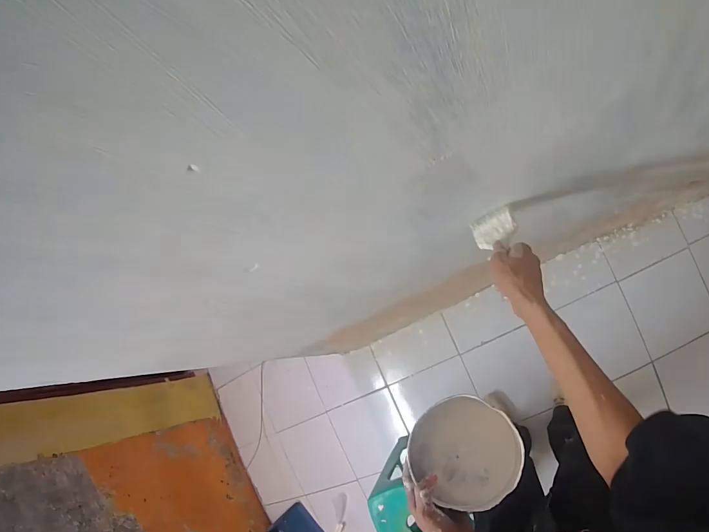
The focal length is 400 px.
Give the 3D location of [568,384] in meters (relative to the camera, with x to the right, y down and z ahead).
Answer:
(0.238, 0.131, 0.384)

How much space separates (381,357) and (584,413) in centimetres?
107.7

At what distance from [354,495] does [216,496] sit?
23.24 inches

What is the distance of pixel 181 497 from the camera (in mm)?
1232

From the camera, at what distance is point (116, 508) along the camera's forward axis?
97.9 centimetres

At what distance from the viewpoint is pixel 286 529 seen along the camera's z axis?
1.465 meters

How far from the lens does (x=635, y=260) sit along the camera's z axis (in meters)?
1.030

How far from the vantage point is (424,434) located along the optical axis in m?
0.480

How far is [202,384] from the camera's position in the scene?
164.1 cm

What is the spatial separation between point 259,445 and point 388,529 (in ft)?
2.767

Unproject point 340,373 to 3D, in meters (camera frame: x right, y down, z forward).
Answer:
(-0.060, 0.400, 1.468)

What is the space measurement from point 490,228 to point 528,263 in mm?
113

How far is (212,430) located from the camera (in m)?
1.566

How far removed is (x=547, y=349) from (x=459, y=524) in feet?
0.804

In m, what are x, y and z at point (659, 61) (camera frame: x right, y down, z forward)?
(0.281, -0.227, 0.273)

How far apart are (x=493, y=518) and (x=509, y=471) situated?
23.9cm

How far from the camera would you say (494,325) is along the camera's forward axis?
1222 millimetres

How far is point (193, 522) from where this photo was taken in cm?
120.8
